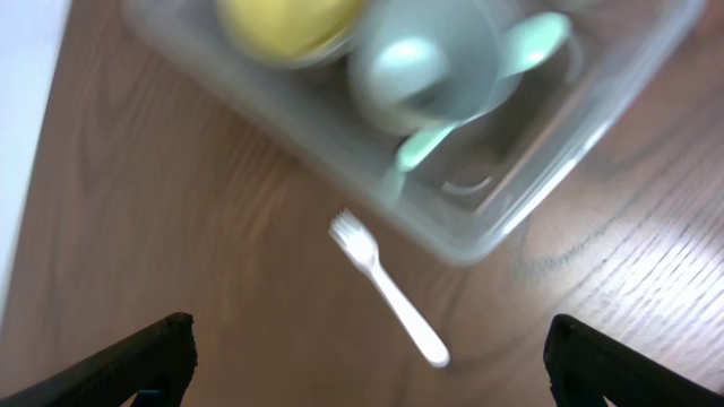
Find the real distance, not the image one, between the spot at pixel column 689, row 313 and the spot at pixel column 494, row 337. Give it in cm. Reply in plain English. 13.9 centimeters
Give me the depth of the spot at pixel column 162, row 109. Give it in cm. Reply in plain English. Its depth is about 40.3 centimeters.
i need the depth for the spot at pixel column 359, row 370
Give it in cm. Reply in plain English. Somewhere near 36.3 centimeters.
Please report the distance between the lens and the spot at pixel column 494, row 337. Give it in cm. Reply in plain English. 31.5 centimeters from the camera.
